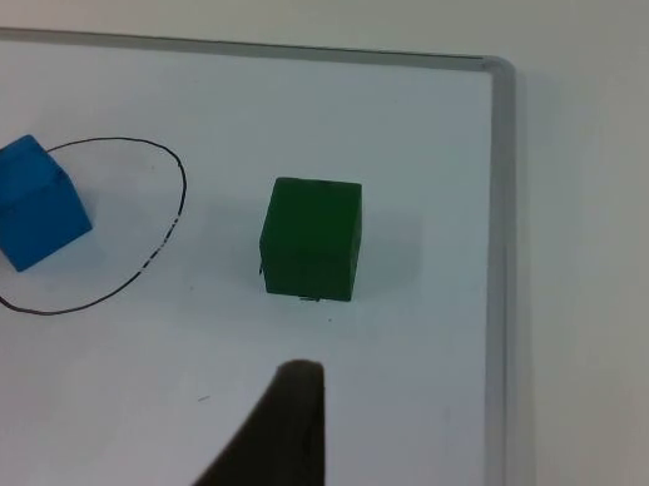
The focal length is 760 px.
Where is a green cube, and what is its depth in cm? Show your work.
Position in the image: (312, 238)
Edges: (305, 298), (315, 179)
Apparent size = sqrt((315 - 305)^2 + (298 - 179)^2) = 119 px
Real size: about 6.7 cm
Distance = focal length * real size / apparent size = 760 * 6.7 / 119 = 42.8 cm
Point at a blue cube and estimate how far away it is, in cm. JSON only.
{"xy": [26, 201], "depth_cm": 42.5}
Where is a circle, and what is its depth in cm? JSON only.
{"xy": [171, 229], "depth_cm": 46.8}
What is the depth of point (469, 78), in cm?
55.7
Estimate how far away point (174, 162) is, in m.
0.508
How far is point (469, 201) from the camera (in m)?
0.477
